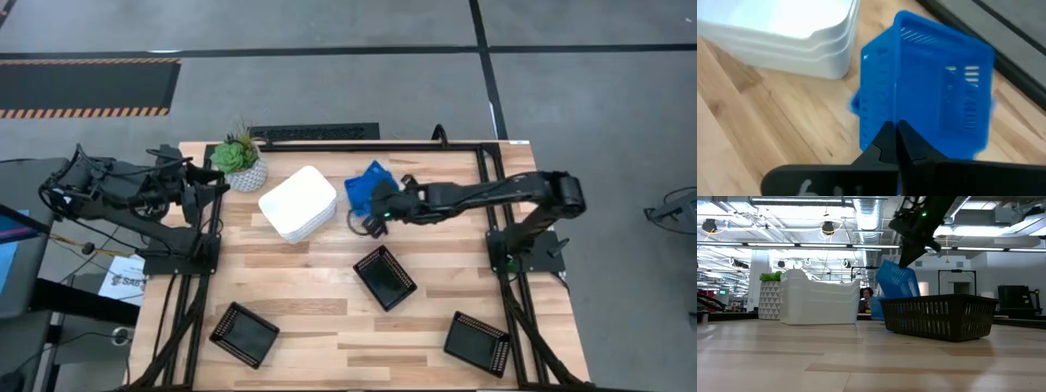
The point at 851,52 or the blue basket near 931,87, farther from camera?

The point at 851,52, it's more distant.

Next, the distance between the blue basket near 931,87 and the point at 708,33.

I get 10.7 in.

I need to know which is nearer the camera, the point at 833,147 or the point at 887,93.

The point at 887,93 is nearer the lens.

